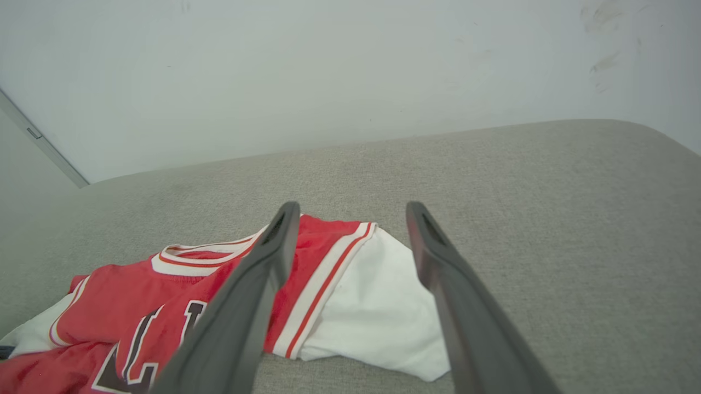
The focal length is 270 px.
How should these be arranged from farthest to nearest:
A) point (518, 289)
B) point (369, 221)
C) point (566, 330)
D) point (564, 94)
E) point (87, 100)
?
point (87, 100) → point (564, 94) → point (369, 221) → point (518, 289) → point (566, 330)

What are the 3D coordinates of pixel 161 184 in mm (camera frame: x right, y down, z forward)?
(-327, -14, 458)

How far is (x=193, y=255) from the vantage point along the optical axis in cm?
25.7

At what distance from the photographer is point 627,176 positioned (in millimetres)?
261

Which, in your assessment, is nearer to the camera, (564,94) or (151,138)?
(564,94)

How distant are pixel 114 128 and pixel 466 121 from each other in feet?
2.916

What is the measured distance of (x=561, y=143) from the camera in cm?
32.9

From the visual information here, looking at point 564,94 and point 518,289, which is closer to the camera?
point 518,289

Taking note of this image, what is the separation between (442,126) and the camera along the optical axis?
57.3 centimetres

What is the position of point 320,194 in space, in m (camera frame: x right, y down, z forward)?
(-0.036, 0.002, 0.329)

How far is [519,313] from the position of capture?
18.1 centimetres

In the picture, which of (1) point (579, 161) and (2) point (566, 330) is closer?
(2) point (566, 330)

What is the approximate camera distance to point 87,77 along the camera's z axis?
609 millimetres

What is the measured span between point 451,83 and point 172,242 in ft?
1.756

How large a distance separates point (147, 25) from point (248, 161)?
1.224 ft

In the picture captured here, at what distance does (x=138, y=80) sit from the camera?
59.9 cm

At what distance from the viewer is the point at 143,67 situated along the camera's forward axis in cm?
57.7

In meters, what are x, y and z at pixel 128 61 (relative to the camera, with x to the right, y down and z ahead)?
(-0.491, -0.294, 0.573)

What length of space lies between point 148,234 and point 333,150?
0.930 feet

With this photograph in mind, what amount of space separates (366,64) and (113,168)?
0.819m

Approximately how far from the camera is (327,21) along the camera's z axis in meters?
0.481

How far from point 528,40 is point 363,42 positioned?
292 millimetres

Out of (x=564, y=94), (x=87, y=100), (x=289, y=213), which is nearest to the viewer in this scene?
(x=289, y=213)
